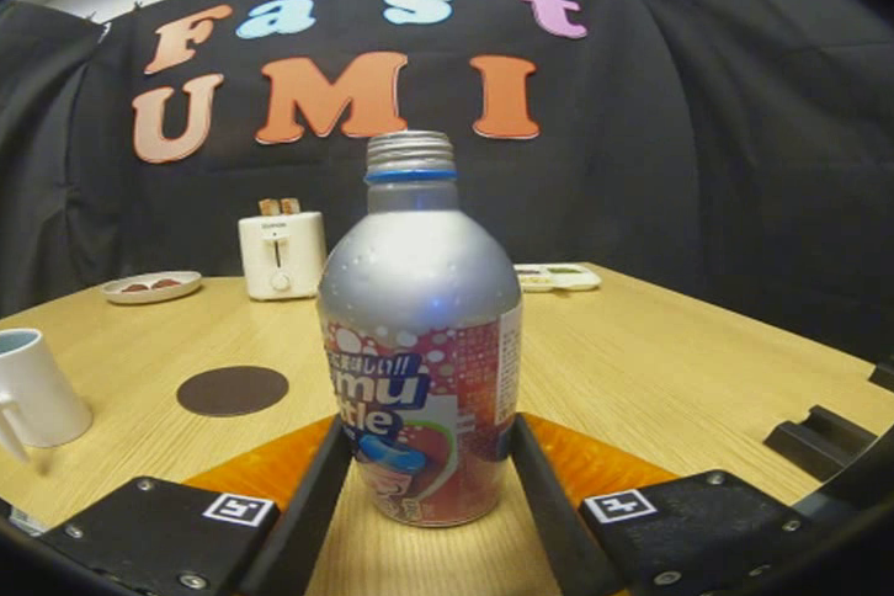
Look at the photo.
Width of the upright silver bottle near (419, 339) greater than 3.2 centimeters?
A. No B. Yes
B. Yes
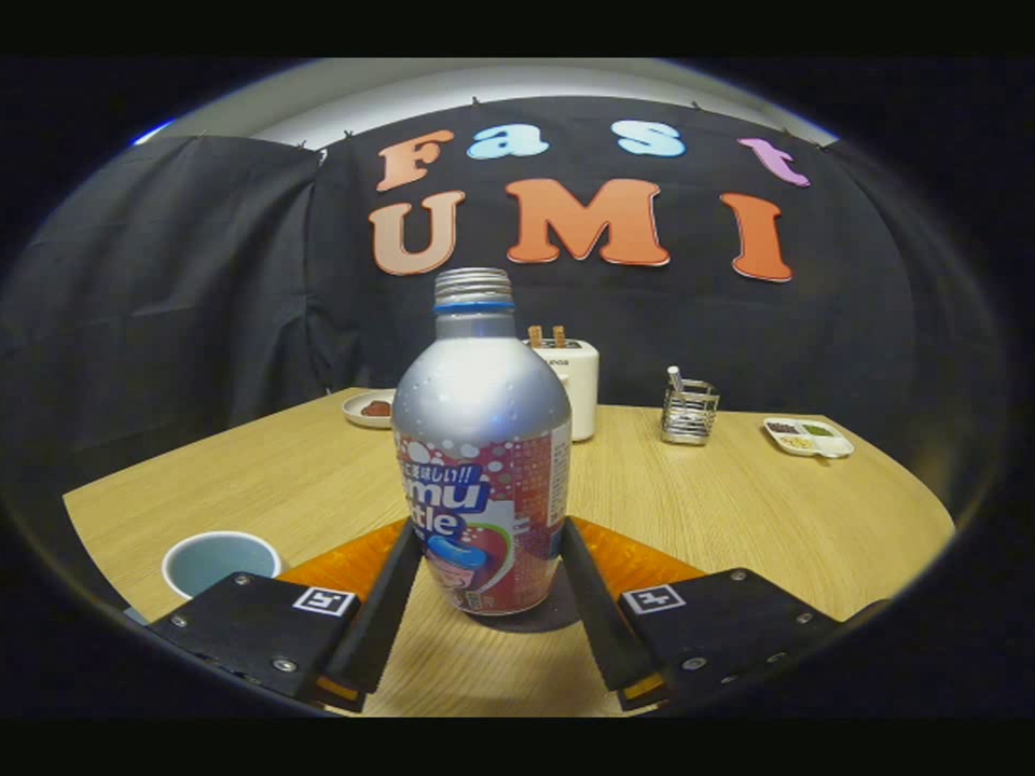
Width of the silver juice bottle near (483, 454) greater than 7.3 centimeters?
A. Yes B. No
B. No
